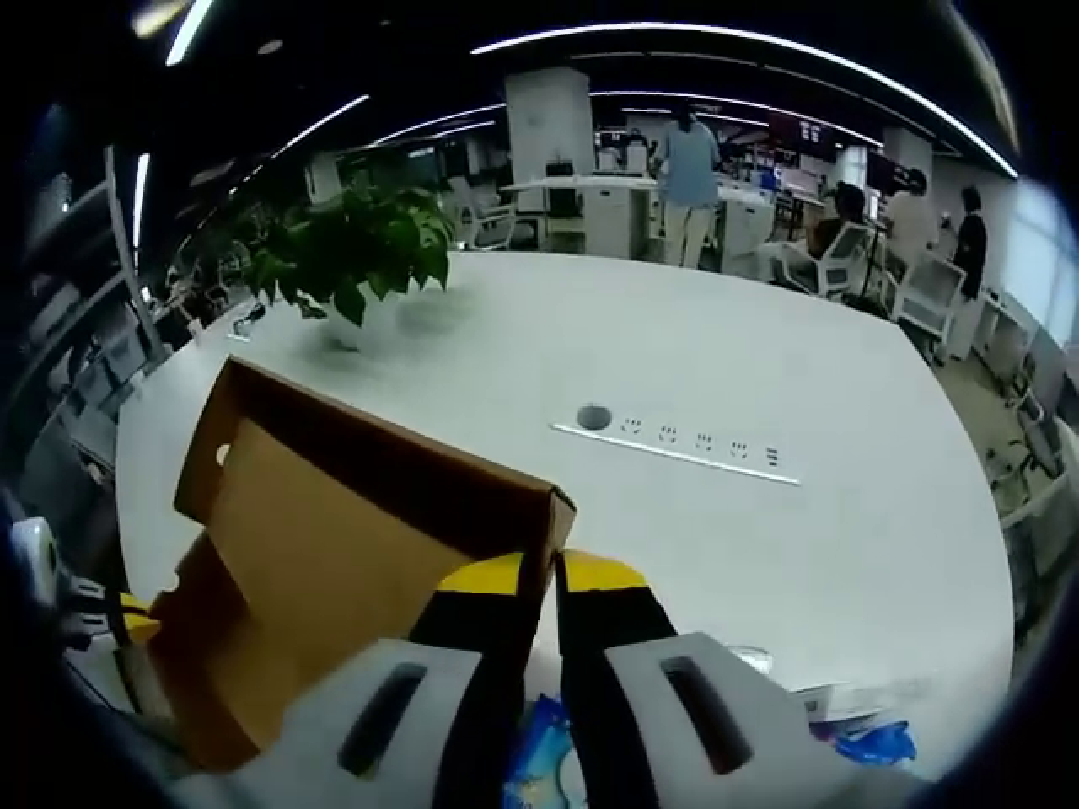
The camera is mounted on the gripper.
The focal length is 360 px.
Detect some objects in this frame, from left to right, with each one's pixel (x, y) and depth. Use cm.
1. green potted plant: [346, 260]; 44.6 cm
2. white office chair: [481, 228]; 284.3 cm
3. white desk: [577, 182]; 276.6 cm
4. white office chair: [607, 160]; 438.6 cm
5. white office chair: [636, 154]; 400.3 cm

